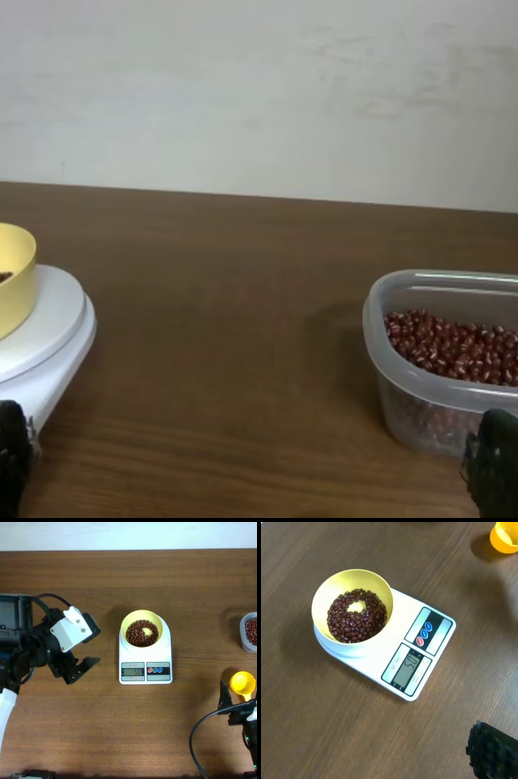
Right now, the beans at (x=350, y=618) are 11.1 inches from the gripper tips.
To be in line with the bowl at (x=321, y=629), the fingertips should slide 2.5 inches to the left.
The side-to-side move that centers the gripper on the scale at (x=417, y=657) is 3.2 inches to the right.
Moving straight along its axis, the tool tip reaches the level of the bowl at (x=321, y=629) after 9.8 inches.
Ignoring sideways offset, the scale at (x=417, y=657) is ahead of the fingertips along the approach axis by 9.8 inches.
